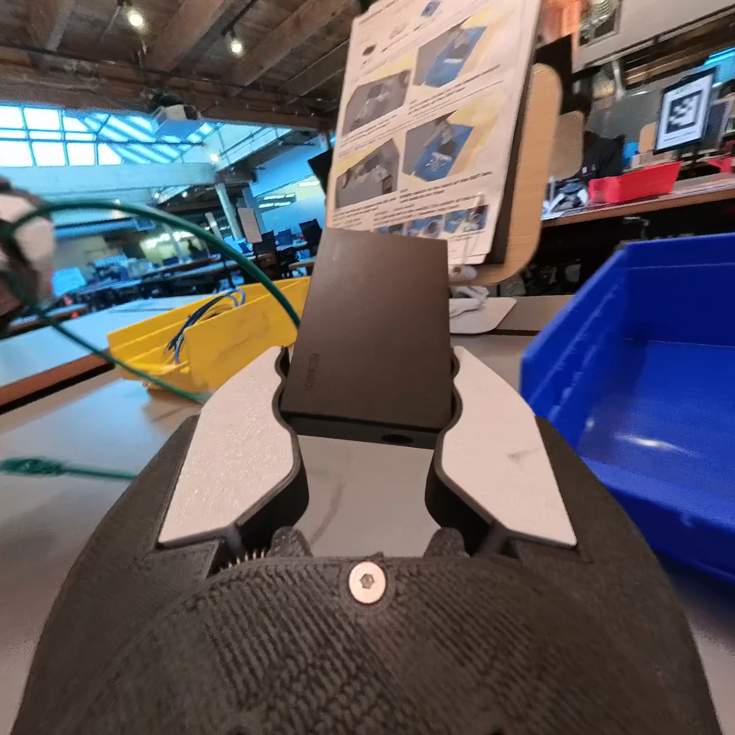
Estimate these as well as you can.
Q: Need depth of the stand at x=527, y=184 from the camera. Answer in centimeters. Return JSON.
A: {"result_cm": 33.7}
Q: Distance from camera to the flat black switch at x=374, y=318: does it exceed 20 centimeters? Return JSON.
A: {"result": false}
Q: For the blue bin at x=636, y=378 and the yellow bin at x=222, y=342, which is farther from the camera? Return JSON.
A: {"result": "yellow bin"}
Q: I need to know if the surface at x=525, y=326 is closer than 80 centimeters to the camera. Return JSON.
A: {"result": true}
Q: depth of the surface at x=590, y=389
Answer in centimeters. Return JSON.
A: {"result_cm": 24.1}
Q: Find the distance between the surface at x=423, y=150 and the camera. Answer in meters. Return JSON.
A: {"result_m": 0.414}
